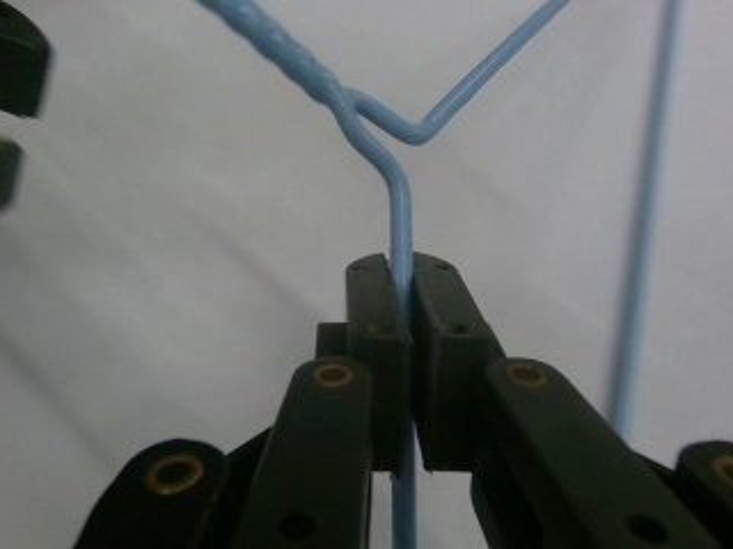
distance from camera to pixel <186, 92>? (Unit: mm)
The camera is 185 mm from pixel <186, 92>.
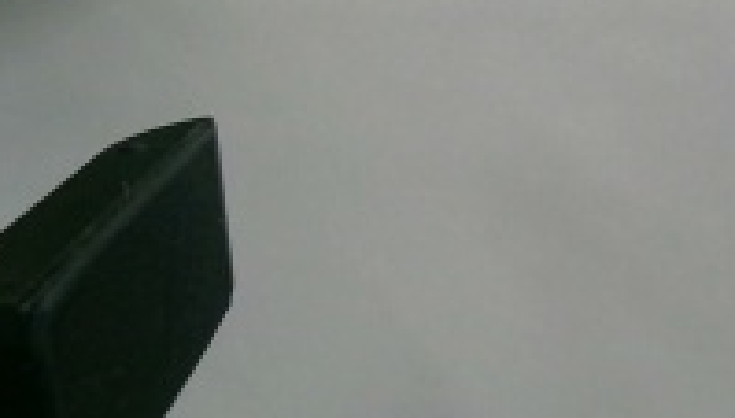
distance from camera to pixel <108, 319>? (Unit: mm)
The camera is 74 mm from pixel <108, 319>.
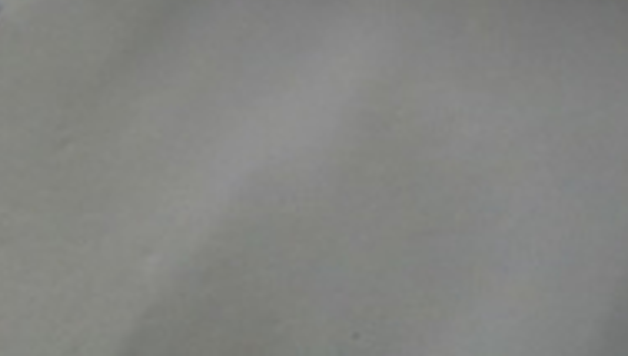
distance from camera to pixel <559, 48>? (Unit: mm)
The camera is 187 mm from pixel <559, 48>.
